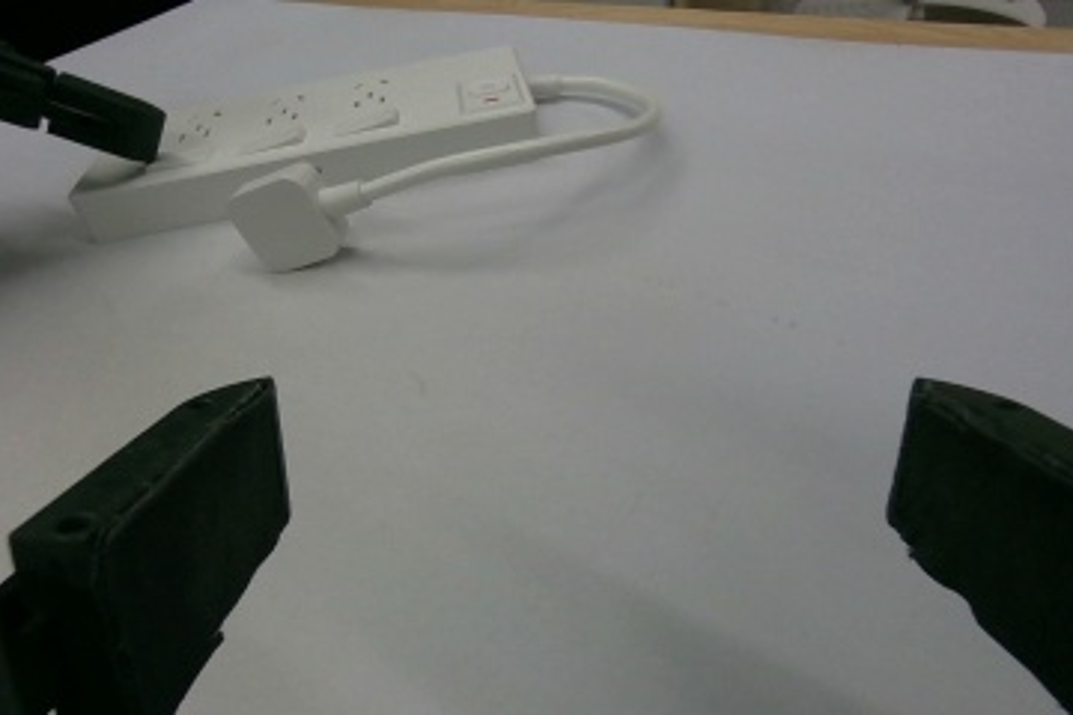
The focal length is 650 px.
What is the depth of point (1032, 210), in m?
0.224
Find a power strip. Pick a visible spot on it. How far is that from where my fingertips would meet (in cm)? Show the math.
Where the fingertips would meet: pixel (577, 394), depth ≈ 11.2 cm
Power strip: pixel (371, 123), depth ≈ 29.3 cm
Forward = object depth − fingertip depth = 29.3 − 11.2 = 18.1 cm
Right of the fingertips ≈ -7.9 cm
Down from the fingertips ≈ -11.2 cm
Straight-line distance = √(forward² + right² + down²) = √(18.1² + (-7.9)² + (-11.2)²) = 22.7 cm
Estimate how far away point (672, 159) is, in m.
0.283
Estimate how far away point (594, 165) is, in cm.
28.8
